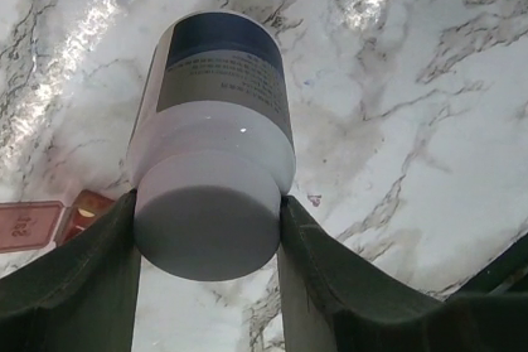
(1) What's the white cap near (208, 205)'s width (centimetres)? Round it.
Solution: 4 centimetres.
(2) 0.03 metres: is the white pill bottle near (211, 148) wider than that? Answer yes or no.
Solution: Yes.
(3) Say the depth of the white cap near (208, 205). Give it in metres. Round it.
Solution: 0.12 metres.
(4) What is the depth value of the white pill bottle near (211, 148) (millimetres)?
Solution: 126 millimetres.
